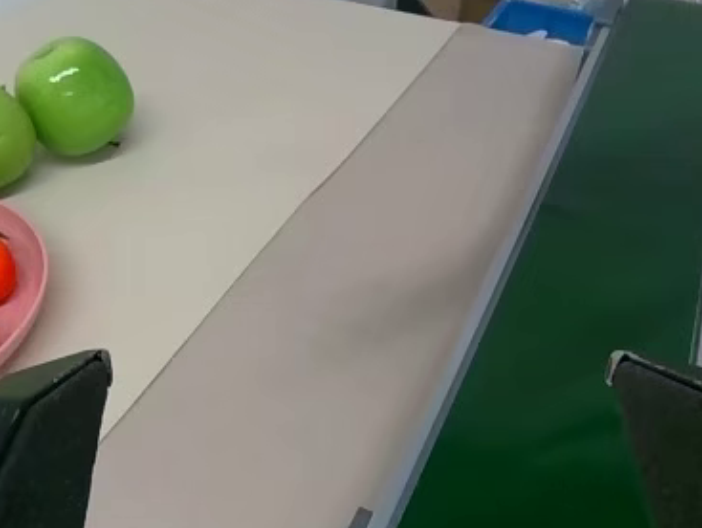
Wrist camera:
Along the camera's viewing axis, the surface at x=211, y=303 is 42 centimeters out.
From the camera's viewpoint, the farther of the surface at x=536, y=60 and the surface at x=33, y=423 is the surface at x=536, y=60.
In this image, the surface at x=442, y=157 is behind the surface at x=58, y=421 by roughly 46 centimeters.
